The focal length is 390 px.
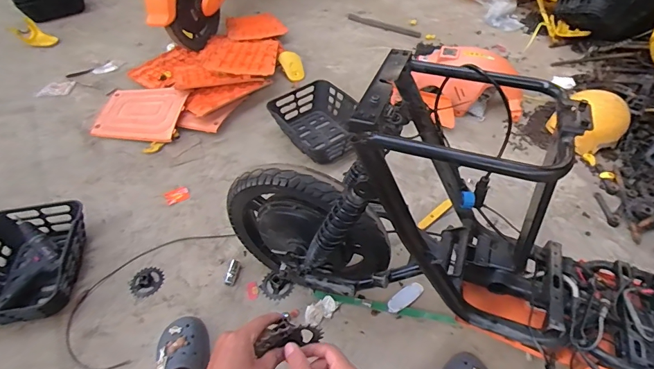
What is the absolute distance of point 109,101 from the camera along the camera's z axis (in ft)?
4.88

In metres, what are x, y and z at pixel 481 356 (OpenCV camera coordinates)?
(0.360, 0.398, 0.902)

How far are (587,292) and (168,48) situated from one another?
1836 mm

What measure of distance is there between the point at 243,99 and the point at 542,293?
118.7cm

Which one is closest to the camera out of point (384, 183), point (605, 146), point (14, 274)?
point (384, 183)

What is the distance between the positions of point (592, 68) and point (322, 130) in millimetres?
1152

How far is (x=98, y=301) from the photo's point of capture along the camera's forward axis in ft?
3.38

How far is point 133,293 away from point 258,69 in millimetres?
900

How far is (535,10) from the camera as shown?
6.211ft

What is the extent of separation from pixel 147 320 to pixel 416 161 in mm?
938

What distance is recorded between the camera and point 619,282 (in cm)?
71.2

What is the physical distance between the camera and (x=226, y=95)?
1.49 metres

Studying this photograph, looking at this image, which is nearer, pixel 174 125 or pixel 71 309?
pixel 71 309

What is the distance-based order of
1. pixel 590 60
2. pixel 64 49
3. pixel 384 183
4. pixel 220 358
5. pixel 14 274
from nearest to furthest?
pixel 220 358 < pixel 384 183 < pixel 14 274 < pixel 590 60 < pixel 64 49

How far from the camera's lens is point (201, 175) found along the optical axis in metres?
1.32

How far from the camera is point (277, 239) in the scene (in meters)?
0.87

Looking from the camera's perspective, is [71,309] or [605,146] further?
[605,146]

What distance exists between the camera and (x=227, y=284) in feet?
3.39

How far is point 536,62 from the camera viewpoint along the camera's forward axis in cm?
168.5

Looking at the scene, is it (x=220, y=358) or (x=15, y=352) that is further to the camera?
(x=15, y=352)

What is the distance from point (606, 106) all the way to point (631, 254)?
1.559ft

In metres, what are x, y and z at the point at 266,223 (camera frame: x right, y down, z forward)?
(-0.134, 0.087, 0.861)

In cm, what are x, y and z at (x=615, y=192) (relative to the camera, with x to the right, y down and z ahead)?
(89.1, 2.5, 119.9)
